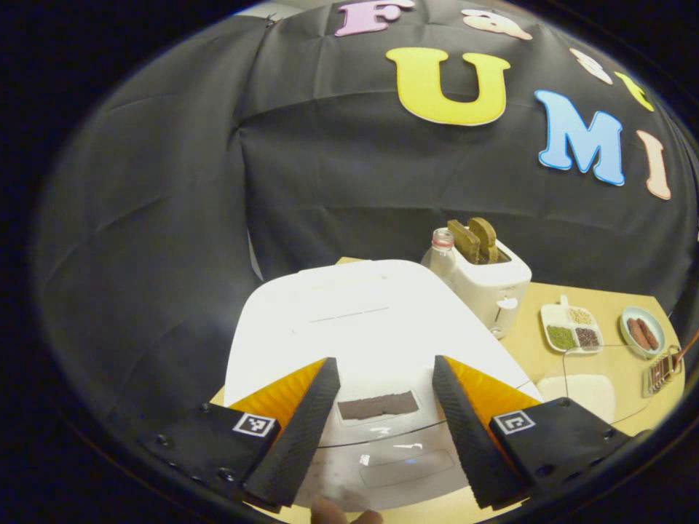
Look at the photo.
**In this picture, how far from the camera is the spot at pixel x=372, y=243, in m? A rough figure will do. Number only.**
0.55

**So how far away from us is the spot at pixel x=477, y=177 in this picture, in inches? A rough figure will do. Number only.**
16

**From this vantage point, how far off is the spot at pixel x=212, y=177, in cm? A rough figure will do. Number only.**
57

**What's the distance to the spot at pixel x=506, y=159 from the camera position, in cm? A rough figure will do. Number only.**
35

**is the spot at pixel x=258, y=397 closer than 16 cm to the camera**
Yes.

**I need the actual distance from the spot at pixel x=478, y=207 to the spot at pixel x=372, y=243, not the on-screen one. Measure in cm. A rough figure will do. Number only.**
26

